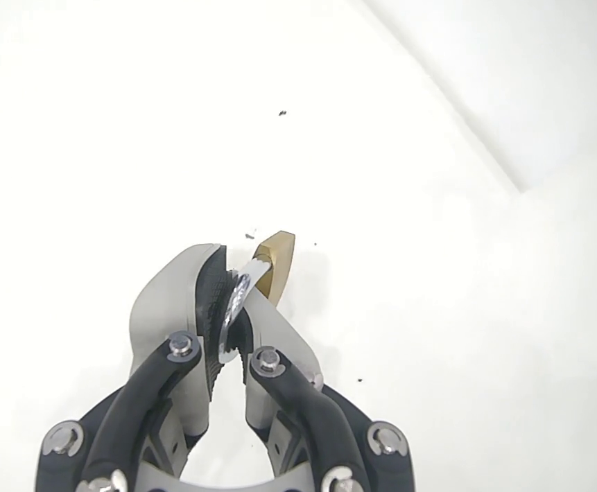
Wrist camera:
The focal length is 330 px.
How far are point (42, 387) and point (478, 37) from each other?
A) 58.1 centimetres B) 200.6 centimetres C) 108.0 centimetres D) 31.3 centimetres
D) 31.3 centimetres
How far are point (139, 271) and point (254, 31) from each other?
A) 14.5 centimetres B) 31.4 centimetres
A) 14.5 centimetres
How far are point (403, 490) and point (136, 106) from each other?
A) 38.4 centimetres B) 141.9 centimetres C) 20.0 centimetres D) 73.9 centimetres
C) 20.0 centimetres
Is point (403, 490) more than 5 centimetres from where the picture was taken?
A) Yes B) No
A) Yes
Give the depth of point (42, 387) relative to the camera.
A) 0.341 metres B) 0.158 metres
B) 0.158 metres
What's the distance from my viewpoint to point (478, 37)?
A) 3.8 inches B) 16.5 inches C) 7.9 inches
C) 7.9 inches
